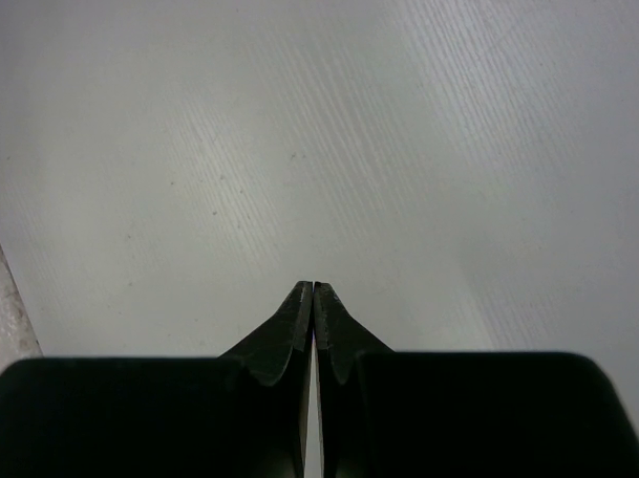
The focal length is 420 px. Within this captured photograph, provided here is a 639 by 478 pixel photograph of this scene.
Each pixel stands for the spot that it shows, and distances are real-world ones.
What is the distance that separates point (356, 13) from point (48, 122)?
0.248 meters

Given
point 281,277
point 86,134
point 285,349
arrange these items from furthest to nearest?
point 86,134, point 281,277, point 285,349

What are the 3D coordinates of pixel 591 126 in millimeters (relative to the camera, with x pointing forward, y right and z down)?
(226, 149, -62)

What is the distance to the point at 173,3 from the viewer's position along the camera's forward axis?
0.282 meters

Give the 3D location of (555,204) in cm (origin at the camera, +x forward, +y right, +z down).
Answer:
(23.3, 13.3, -1.9)

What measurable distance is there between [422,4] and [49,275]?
334mm

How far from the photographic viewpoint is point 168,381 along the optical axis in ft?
0.106

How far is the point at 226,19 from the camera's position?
273 millimetres

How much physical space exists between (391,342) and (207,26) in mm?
243

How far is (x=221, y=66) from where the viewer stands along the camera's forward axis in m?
0.276

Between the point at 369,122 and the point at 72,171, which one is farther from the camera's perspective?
the point at 72,171

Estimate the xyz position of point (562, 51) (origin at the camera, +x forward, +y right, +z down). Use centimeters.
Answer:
(22.7, 13.4, -10.3)

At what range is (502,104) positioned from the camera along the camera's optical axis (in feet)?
0.774

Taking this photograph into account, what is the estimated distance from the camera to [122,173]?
0.301 metres

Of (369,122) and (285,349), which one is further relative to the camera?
(369,122)

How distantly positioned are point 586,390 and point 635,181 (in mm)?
246

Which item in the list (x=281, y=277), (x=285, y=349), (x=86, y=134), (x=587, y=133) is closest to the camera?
(x=285, y=349)

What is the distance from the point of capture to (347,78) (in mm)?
256

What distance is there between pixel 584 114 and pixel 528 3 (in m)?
0.070

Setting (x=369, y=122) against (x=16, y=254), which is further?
(x=16, y=254)

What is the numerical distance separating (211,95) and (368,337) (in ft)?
0.780

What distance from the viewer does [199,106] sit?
0.282 metres

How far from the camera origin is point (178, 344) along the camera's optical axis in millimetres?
298
